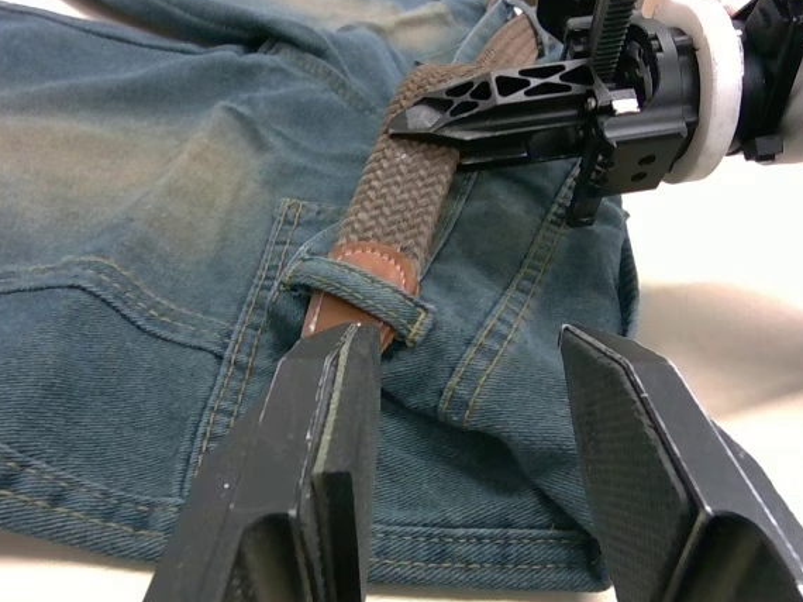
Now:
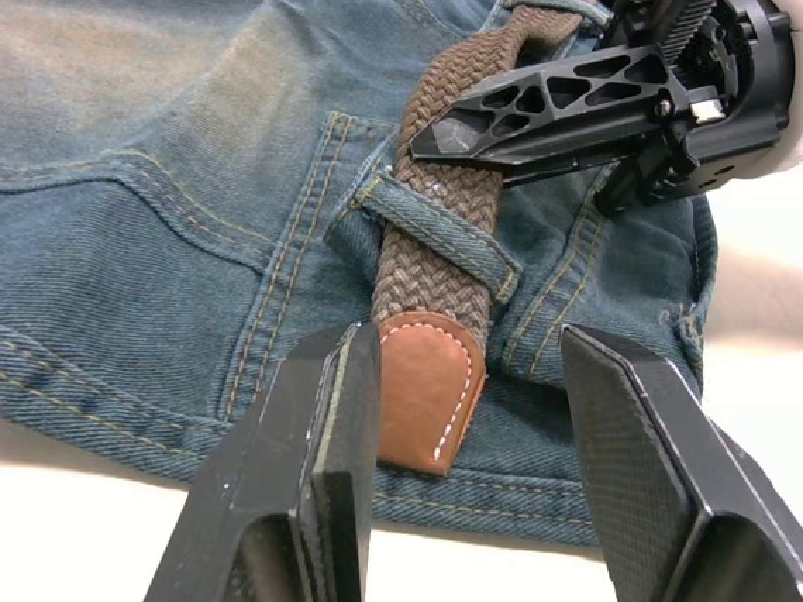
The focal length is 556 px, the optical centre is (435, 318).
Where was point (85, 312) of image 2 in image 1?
[51, 411]
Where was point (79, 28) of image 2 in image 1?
[36, 135]
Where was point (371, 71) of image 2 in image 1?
[314, 159]
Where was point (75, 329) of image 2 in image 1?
[42, 428]
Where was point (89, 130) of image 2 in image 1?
[49, 233]
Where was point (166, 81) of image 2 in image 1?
[122, 180]
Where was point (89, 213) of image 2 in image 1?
[53, 320]
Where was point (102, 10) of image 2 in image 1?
[58, 117]
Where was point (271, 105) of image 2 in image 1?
[222, 197]
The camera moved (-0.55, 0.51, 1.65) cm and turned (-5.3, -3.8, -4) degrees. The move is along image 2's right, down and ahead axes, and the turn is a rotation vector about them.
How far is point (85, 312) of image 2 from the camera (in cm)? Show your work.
Match in image 1: (51, 411)
Lens distortion: small
Corrected for the turn = (51, 411) rotated by (5.3, 3.8, 4) degrees = (103, 332)
Parallax in y = 332 − 312 = 20 px
Pixels from centre = 332 − 318 = 14 px
Depth = (focal length × move down − pixels from centre × move ahead) ÷ parallax = (556 × 0.51 − 14 × 1.65) ÷ 20 = (283.56 − 23.1) ÷ 20 = 260.46 ÷ 20 = 13.0 cm
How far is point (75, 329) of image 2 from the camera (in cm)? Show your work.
Match in image 1: (42, 428)
Lens distortion: small
Corrected for the turn = (42, 428) rotated by (5.3, 3.8, 4) degrees = (94, 347)
Parallax in x = 94 − 75 = 19 px
Pixels from centre = 94 − 435 = -341 px
Depth = (focal length × move right − pixels from centre × move ahead) ÷ parallax = (556 × (-0.55) − (-341) × 1.65) ÷ 19 = (-305.8 − (-562.65)) ÷ 19 = 256.85 ÷ 19 = 13.5 cm
